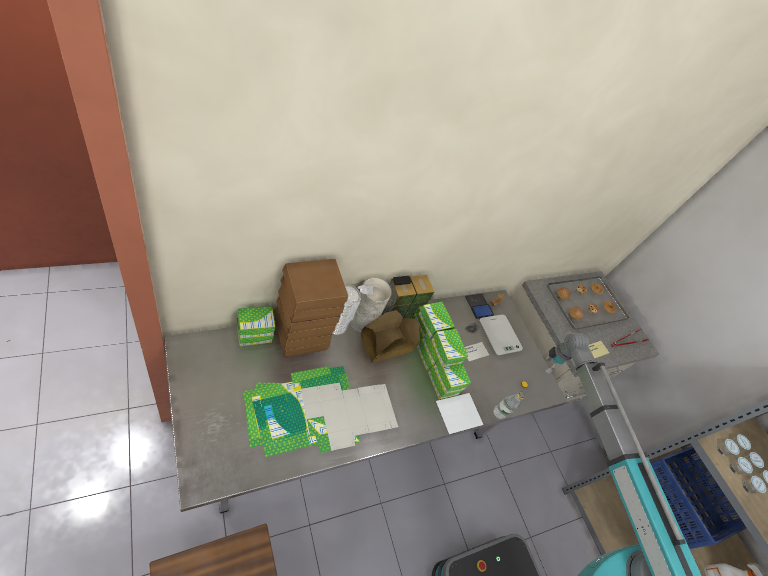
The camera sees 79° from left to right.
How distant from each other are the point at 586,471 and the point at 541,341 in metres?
1.100

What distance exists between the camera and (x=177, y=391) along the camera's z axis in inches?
70.05

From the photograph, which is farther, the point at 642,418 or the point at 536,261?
the point at 642,418

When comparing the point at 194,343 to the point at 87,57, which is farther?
the point at 194,343

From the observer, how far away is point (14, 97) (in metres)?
1.957

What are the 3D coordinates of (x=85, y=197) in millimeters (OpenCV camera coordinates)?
(-1596, -484, 2467)

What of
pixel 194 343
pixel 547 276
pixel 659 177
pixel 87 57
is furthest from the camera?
pixel 547 276

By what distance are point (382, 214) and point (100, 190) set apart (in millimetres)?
894

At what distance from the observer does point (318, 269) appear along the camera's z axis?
1769 millimetres

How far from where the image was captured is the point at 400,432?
1933 mm

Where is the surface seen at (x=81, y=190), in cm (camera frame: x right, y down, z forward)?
(-158.9, -51.2, 242.5)

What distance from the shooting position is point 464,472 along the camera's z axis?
2.748 meters

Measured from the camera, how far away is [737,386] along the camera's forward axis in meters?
2.300

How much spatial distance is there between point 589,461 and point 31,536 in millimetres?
3066

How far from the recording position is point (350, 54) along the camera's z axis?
1.152m

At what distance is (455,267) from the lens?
7.268 ft

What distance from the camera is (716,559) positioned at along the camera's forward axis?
2.251m

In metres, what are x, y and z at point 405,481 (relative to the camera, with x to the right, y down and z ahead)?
(0.122, 1.099, 2.620)

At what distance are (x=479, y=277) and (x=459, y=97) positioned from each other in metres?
1.163

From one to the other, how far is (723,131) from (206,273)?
222.0 centimetres

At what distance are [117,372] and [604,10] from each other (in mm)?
2721

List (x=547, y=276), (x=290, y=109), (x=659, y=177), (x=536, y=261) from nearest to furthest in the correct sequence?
(x=290, y=109), (x=659, y=177), (x=536, y=261), (x=547, y=276)

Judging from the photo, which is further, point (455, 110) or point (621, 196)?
point (621, 196)
